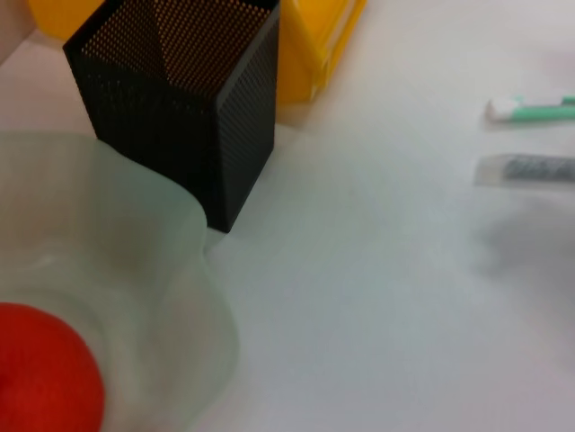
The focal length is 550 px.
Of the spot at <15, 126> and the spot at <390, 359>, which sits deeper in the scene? spot at <15, 126>
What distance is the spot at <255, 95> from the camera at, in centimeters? 26.9
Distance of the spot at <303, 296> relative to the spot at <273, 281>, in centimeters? 1.8
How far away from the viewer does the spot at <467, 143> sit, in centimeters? 35.8
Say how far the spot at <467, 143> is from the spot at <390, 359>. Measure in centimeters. 15.9
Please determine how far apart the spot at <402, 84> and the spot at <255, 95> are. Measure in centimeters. 15.7
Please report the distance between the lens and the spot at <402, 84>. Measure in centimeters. 38.7
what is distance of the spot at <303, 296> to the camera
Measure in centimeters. 29.4
